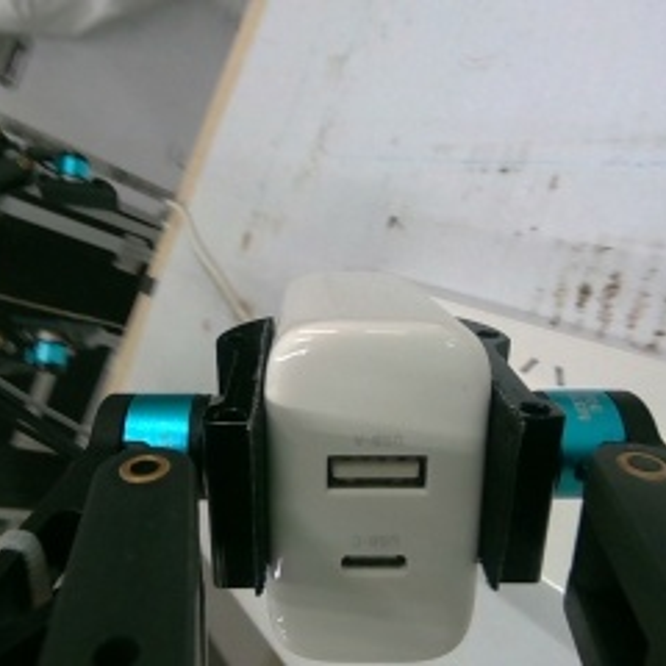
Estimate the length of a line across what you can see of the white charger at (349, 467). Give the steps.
Physical size ≈ 2.9 cm
Endpoints: (270, 467), (481, 467)
Size in the image = 481 - 270 = 211 px
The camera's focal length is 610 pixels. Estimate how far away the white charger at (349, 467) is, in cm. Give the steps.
Distance = focal length × physical size / size in the image = 610 × 2.9 / 211 = 8.4 cm
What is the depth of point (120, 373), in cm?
62.0
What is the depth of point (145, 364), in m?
0.578
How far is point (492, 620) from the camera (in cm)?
25.1
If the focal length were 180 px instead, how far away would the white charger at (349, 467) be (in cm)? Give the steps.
Distance = focal length × physical size / size in the image = 180 × 2.9 / 211 = 2.5 cm
